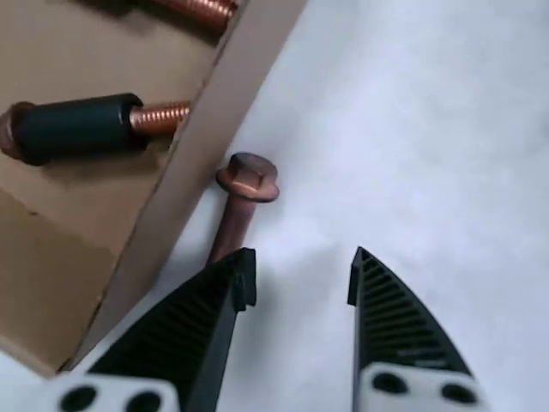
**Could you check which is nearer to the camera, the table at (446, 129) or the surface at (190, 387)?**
The surface at (190, 387).

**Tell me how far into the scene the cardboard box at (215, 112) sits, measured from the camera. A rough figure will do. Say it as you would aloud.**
One hundred millimetres.

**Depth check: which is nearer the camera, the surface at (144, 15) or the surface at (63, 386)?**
The surface at (63, 386).

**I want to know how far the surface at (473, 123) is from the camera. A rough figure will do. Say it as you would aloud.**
One hundred twenty-two millimetres.

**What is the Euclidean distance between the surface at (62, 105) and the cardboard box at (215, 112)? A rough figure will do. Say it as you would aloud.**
Fifty-six millimetres.

